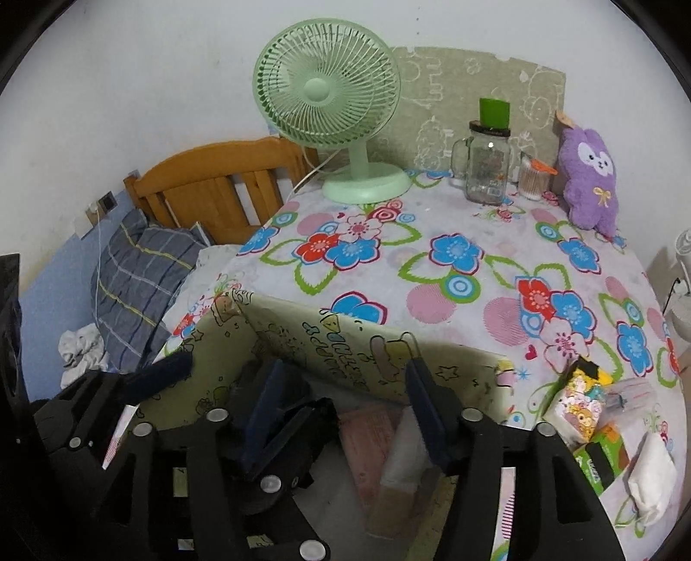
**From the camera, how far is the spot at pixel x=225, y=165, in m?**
About 0.639 m.

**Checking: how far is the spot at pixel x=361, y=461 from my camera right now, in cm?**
It's about 16.0 cm away.

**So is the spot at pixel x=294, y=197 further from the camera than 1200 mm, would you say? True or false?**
false

